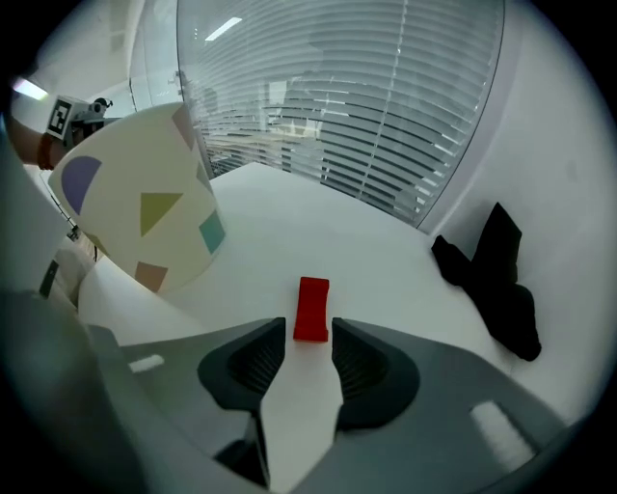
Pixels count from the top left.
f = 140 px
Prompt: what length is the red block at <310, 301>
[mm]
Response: I make the red block at <310, 301> about 64 mm.

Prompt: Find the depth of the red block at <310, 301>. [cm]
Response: Roughly 14.8 cm.

